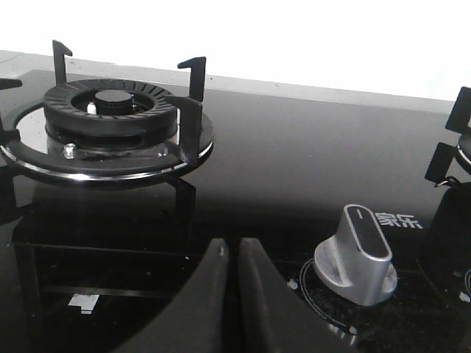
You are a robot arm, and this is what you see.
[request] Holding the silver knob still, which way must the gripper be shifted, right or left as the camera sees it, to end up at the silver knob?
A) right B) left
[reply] A) right
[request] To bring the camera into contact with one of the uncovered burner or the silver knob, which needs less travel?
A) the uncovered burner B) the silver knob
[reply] B) the silver knob
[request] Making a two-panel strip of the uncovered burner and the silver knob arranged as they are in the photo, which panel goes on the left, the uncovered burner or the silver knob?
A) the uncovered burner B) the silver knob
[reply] A) the uncovered burner
